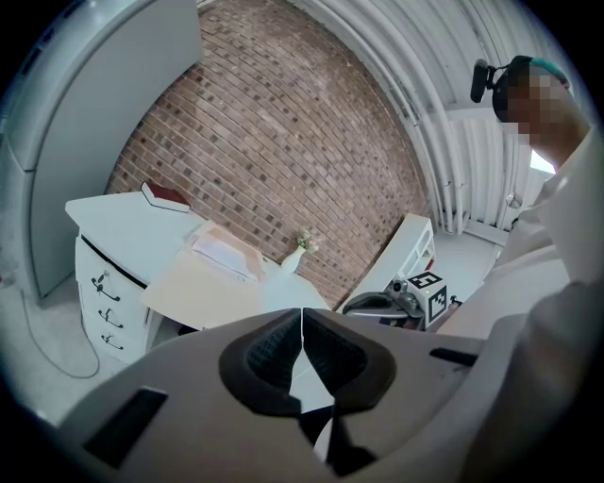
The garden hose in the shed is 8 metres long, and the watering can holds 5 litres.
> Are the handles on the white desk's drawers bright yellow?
No, the drawer handles are black.
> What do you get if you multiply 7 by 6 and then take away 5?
You get 37.
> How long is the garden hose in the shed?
The garden hose is 8 metres long.
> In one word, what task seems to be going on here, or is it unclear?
Unclear
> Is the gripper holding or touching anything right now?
Nothing that I can see
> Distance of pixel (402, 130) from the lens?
about 46.5 inches
